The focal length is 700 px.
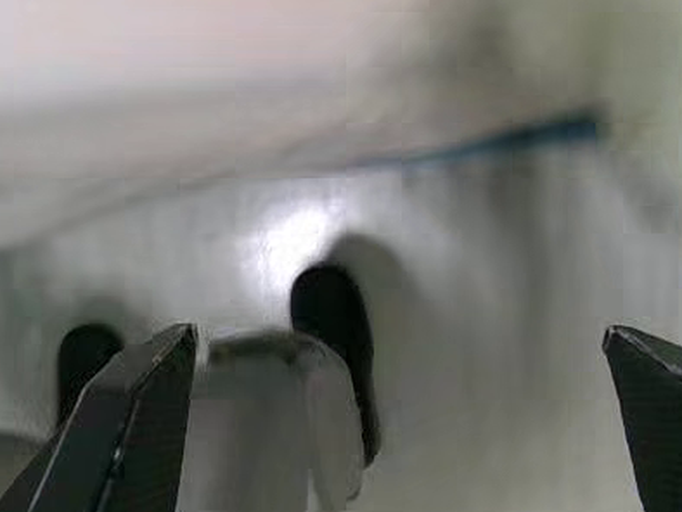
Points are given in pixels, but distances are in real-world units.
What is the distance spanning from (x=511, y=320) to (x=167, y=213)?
315 mm

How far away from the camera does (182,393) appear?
0.103 m

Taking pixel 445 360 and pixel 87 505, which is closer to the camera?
pixel 87 505

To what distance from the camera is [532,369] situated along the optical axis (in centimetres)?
61.2

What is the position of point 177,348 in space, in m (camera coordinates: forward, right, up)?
(0.104, -0.024, -0.014)

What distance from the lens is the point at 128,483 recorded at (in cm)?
7.9

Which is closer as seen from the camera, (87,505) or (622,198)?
(87,505)

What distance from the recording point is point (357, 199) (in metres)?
0.607

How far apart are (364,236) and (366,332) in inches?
3.35

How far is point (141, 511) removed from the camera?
8.2 cm

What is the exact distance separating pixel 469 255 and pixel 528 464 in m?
0.195

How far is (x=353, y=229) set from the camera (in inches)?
24.00

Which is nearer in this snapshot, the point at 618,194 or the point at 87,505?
the point at 87,505

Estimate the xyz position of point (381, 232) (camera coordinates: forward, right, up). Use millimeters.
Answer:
(608, 35, 21)

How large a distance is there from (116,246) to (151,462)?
1.849ft

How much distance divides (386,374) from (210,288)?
0.174 m

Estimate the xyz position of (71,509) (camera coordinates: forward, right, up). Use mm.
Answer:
(71, -27, -26)

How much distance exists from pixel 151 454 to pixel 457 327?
54.1 centimetres

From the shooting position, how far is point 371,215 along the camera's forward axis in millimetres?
607

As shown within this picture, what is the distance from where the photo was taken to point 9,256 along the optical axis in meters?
0.626

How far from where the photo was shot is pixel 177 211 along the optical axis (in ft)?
2.020
